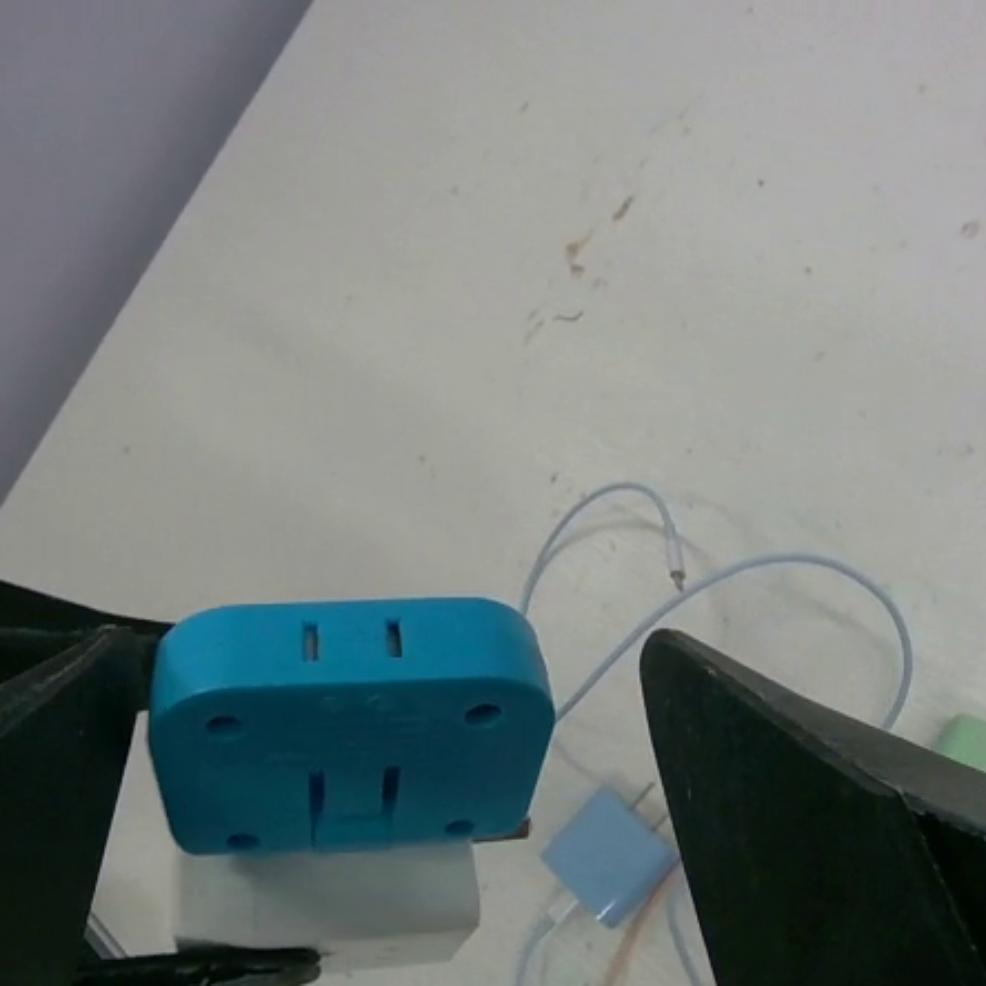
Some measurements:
width (the blue plug located at [367, 722]) (centimeters):
6.1
camera range to the blue plug located at [367, 722] (centimeters):
13.1
